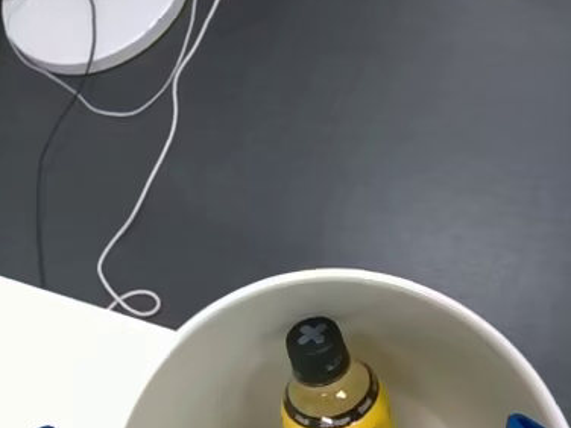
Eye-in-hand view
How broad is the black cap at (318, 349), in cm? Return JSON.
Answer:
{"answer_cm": 2.9}
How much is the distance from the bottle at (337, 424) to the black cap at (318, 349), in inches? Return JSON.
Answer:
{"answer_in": 1.7}
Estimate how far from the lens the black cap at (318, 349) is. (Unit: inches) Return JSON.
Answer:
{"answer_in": 12.0}
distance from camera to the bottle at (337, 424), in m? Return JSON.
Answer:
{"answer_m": 0.312}
